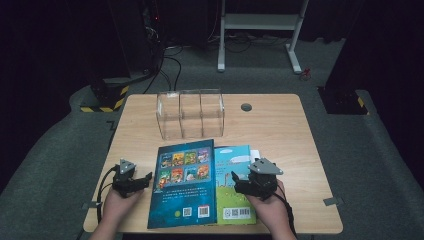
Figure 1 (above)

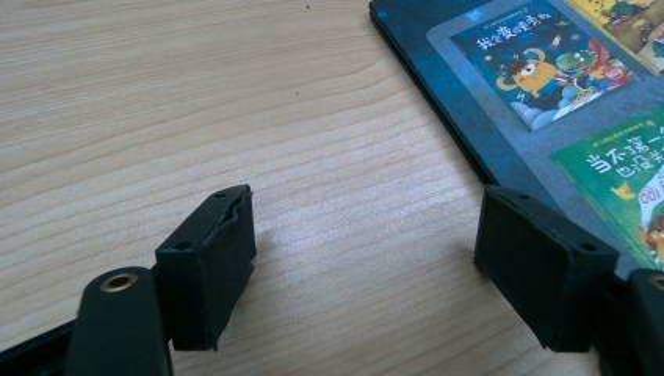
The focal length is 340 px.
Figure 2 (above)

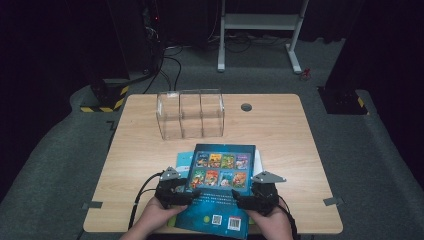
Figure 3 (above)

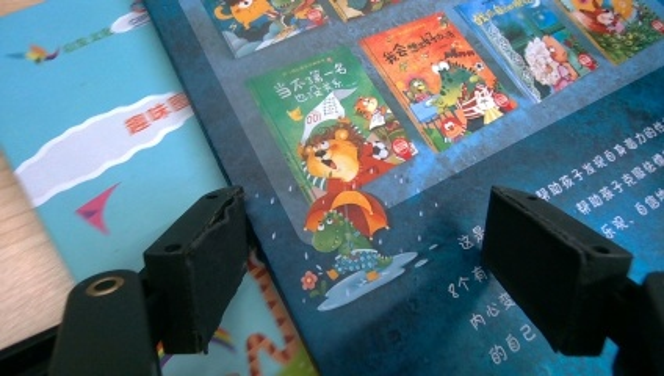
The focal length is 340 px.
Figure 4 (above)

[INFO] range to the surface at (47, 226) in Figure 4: 0.10 metres
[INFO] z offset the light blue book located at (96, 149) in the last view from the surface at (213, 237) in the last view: 0.04 metres
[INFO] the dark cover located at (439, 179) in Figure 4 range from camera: 0.10 metres
